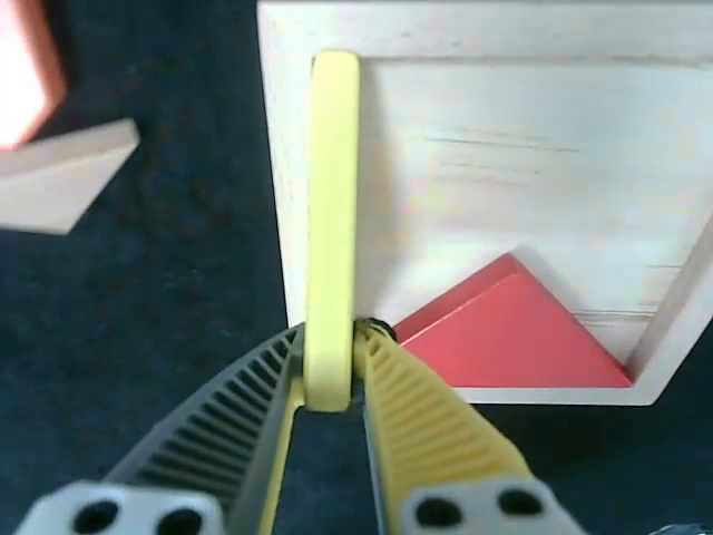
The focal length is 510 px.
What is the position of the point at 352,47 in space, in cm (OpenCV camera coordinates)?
(0.1, -3.9, 9.2)

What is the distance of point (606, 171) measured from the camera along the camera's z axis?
0.107 m

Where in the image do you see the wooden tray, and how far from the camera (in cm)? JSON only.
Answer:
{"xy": [468, 27], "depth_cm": 8.8}

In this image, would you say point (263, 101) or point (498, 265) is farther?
point (498, 265)

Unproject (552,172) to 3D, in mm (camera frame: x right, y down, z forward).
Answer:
(44, -19, 108)

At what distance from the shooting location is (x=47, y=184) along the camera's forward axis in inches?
4.16

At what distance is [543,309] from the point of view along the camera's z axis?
0.427 ft

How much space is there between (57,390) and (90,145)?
10.1 cm

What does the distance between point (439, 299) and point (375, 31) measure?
2.77 inches

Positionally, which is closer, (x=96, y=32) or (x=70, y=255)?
(x=96, y=32)

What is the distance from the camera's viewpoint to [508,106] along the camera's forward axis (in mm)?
99

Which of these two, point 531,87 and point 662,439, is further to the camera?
point 662,439

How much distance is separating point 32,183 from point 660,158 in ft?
0.425

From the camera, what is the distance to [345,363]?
11.5 centimetres

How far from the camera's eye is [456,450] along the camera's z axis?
3.46 inches

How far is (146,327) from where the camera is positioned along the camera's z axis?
14.6cm

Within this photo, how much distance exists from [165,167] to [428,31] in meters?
0.061

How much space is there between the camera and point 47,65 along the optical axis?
0.311ft
